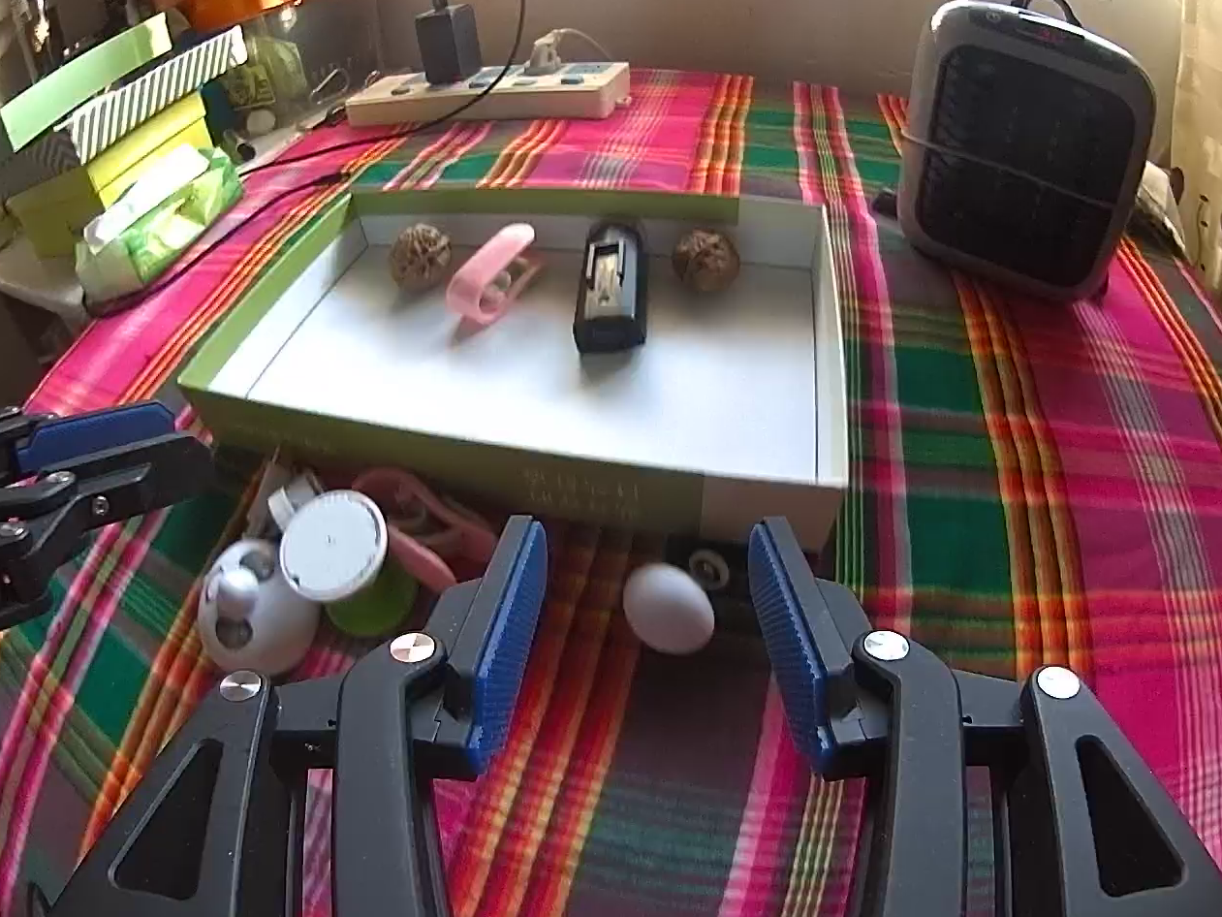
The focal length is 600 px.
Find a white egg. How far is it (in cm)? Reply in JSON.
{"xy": [671, 614], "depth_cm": 13.9}
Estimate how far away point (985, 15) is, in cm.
18.7
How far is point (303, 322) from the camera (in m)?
0.257
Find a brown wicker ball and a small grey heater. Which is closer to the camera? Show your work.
Brown wicker ball: at (707, 264), depth ≈ 23.8 cm
Small grey heater: at (1031, 119), depth ≈ 19.6 cm
Compare the depths: 19.6 < 23.8
Answer: small grey heater
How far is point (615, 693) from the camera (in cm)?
14.4
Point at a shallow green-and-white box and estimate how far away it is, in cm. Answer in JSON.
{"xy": [707, 429], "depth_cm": 20.4}
